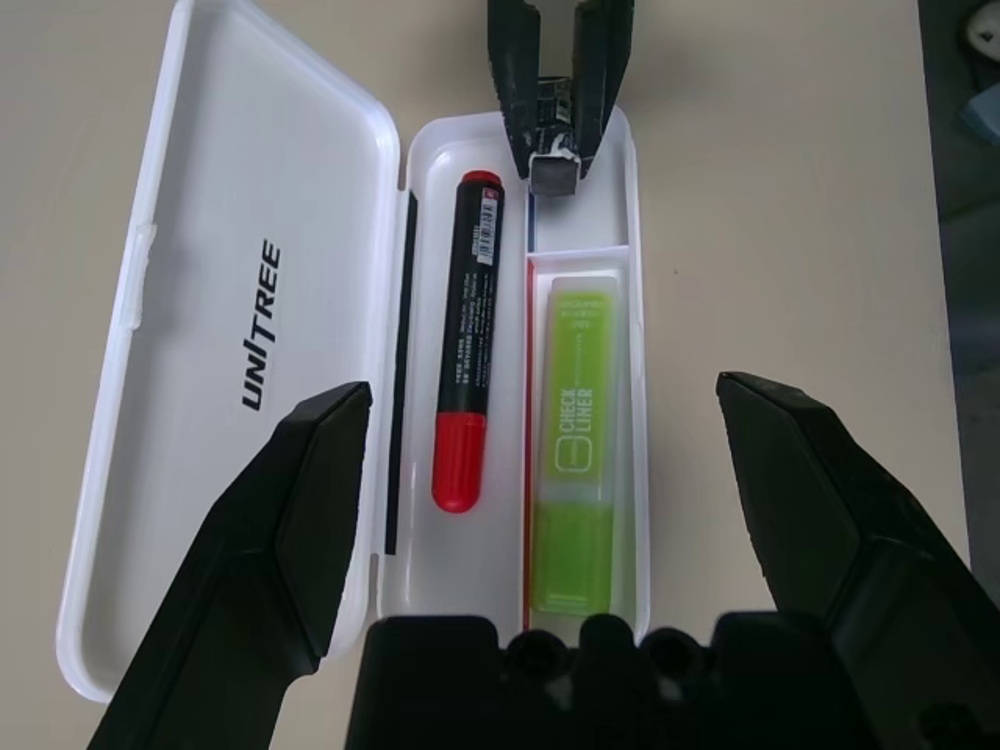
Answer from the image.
- Say which is nearer to the lens: the red-capped marker or the open white pencil case.
= open white pencil case
